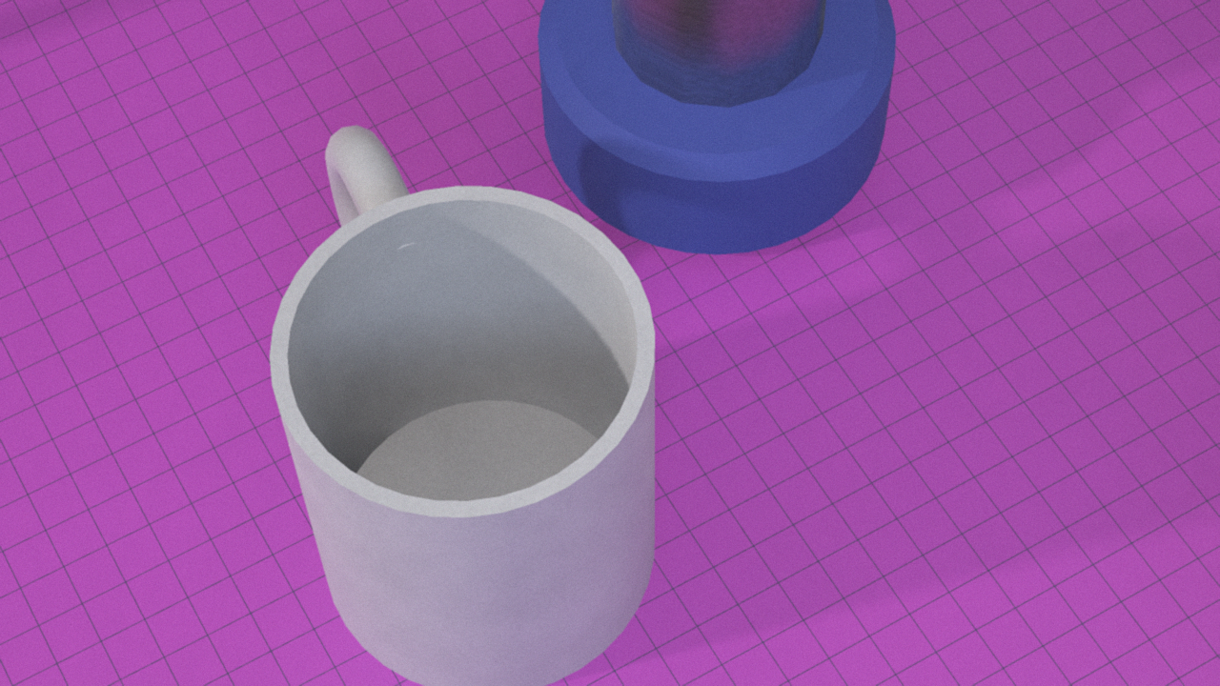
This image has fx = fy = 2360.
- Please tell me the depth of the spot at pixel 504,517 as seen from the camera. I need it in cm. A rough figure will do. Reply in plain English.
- About 39 centimeters.
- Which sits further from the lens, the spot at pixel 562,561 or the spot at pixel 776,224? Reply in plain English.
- Probably the spot at pixel 776,224.
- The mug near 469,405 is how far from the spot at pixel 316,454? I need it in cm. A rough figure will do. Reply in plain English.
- roughly 9 centimeters
